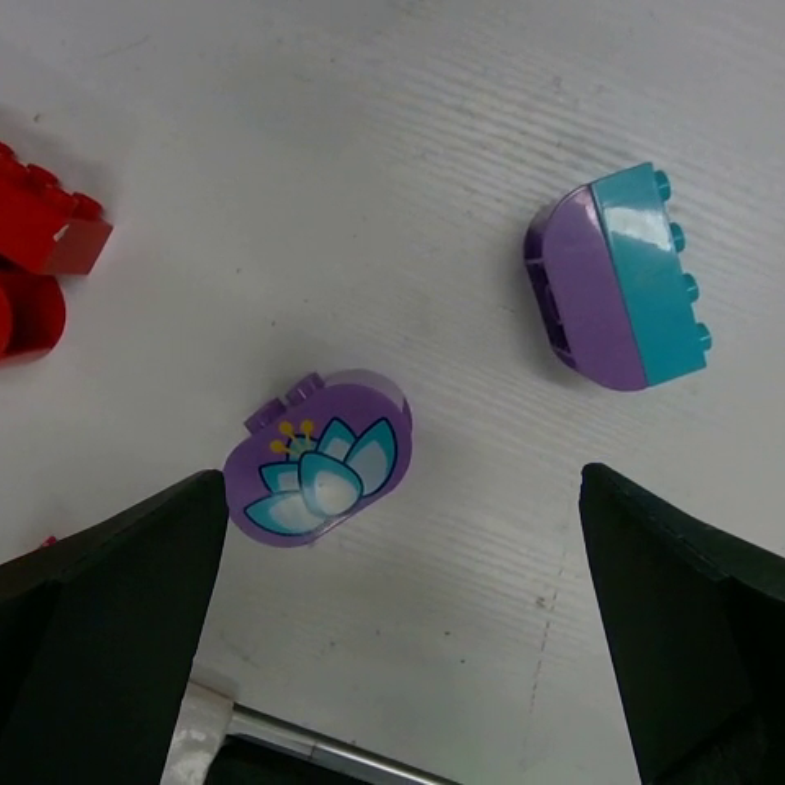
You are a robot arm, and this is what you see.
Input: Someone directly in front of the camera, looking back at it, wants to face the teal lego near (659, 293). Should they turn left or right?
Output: left
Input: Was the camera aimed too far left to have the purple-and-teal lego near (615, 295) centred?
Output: yes
